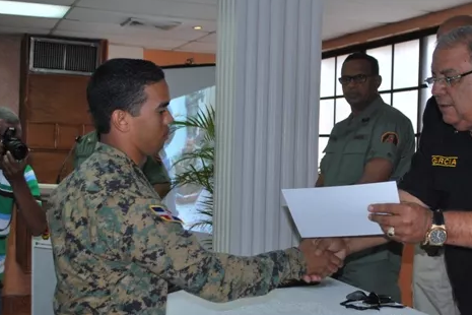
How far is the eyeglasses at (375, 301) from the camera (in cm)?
239.8
